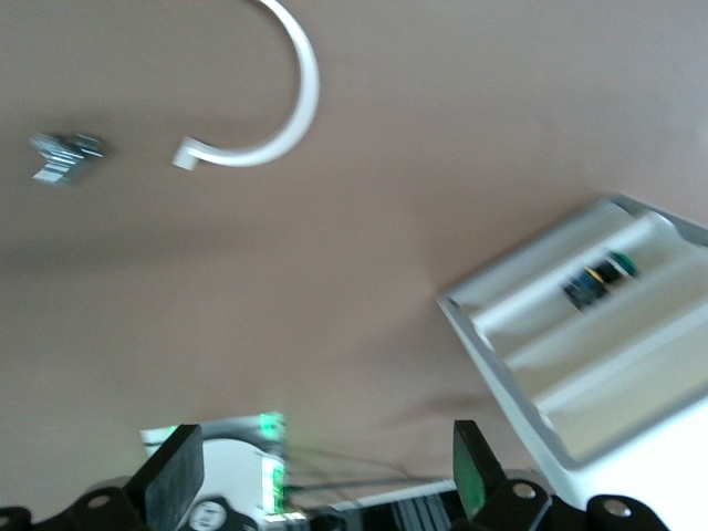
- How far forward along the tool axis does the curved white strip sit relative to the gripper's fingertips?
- 0.279 m
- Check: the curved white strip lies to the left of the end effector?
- yes
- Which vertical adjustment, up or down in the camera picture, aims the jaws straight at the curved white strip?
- up
